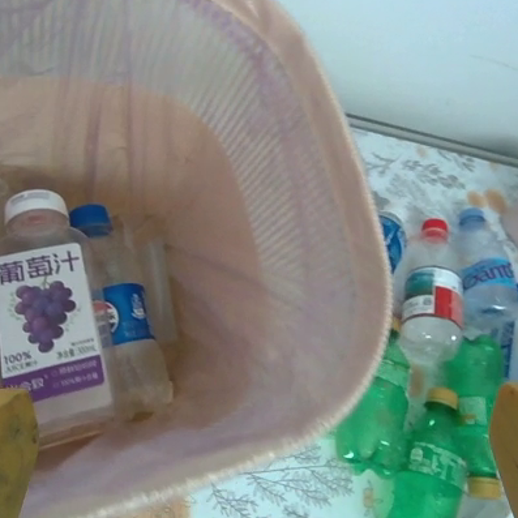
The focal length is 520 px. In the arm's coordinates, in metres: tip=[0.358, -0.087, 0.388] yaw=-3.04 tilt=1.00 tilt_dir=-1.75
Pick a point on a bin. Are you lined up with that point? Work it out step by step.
Bin: pixel (345, 247)
Going straight down, the gripper lands at: (148, 453)
Offset right in the image ≈ 0.085 m
Offset up in the image ≈ 0.091 m
Image right, in the arm's axes = (cos(yaw), sin(yaw)) = (cos(-3.04), sin(-3.04)) = (-0.995, -0.101)
Image up, in the arm's axes = (-sin(yaw), cos(yaw)) = (0.101, -0.995)
Move = offset right * image right + offset up * image up = 0.085 * (-0.995, -0.101) + 0.091 * (0.101, -0.995) = (-0.075, -0.099) m
Goal = tip + move = (0.358, -0.087) + (-0.075, -0.099) = (0.283, -0.186) m
Length of the move = sqrt((-0.075)^2 + (-0.099)^2) = 0.124 m
Lined up (within 0.02 m)? 0.124 >= 0.02, so no
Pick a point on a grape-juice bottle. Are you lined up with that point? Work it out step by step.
Grape-juice bottle: pixel (50, 325)
Going straight down, the gripper lands at: (148, 453)
Offset right in the image ≈ -0.041 m
Offset up in the image ≈ 0.075 m
Image right, in the arm's axes = (cos(yaw), sin(yaw)) = (cos(-3.04), sin(-3.04)) = (-0.995, -0.101)
Image up, in the arm's axes = (-sin(yaw), cos(yaw)) = (0.101, -0.995)
Move = offset right * image right + offset up * image up = -0.041 * (-0.995, -0.101) + 0.075 * (0.101, -0.995) = (0.048, -0.070) m
Goal = tip + move = (0.358, -0.087) + (0.048, -0.070) = (0.406, -0.157) m
Length of the move = sqrt(0.048^2 + (-0.070)^2) = 0.085 m
Lined up (within 0.02 m)? 0.085 >= 0.02, so no
